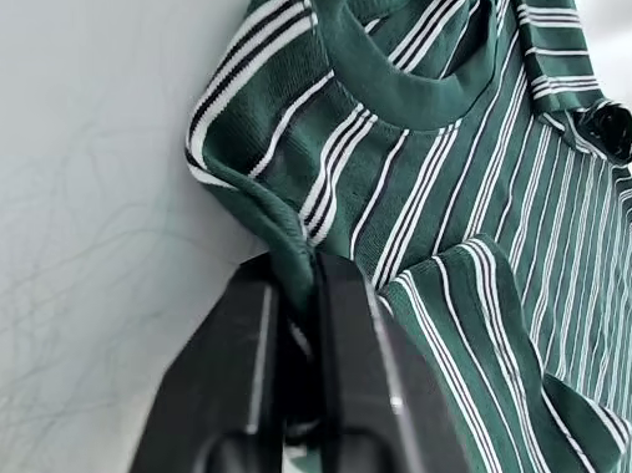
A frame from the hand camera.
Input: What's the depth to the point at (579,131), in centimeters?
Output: 25.2
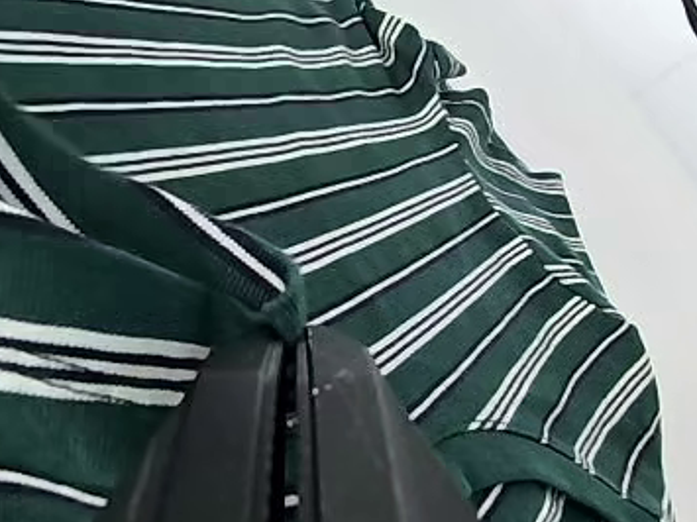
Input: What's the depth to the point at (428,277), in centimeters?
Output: 18.0
